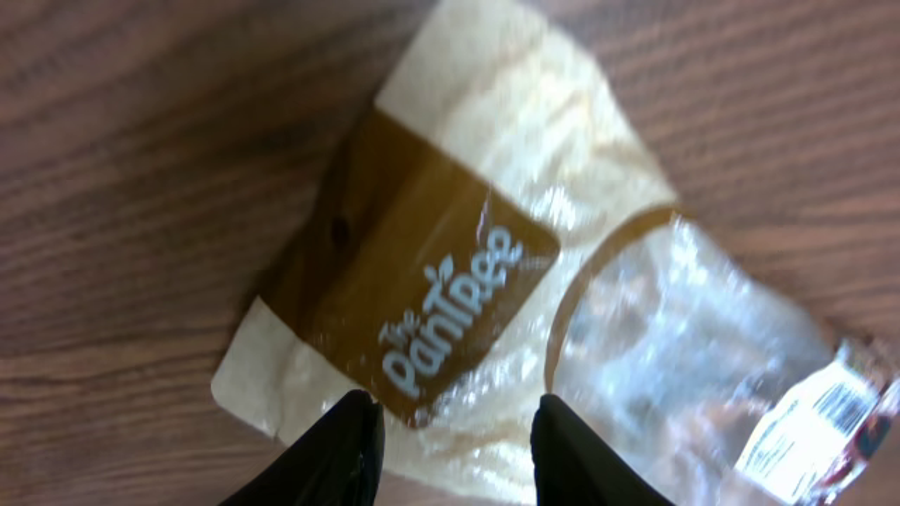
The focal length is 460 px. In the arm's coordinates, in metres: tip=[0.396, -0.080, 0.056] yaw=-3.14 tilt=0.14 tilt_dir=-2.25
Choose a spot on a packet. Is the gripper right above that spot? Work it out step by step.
Packet: pixel (416, 231)
Going straight down, the gripper lands at: (432, 291)
Gap right in the picture ~ -0.005 m
Gap up in the picture ~ 0.027 m
Picture right, in the arm's axes = (cos(yaw), sin(yaw)) = (cos(-3.14), sin(-3.14)) = (-1.000, -0.002)
Picture up, in the arm's axes = (-sin(yaw), cos(yaw)) = (0.002, -1.000)
Move = gap right * picture right + gap up * picture up = -0.005 * (-1.000, -0.002) + 0.027 * (0.002, -1.000) = (0.005, -0.027) m
New position = tip + move = (0.396, -0.080) + (0.005, -0.027) = (0.401, -0.107) m
Distance to move = sqrt(0.005**2 + (-0.027)**2) = 0.027 m
Lined up (within 0.02 m)? 0.027 >= 0.02, so no
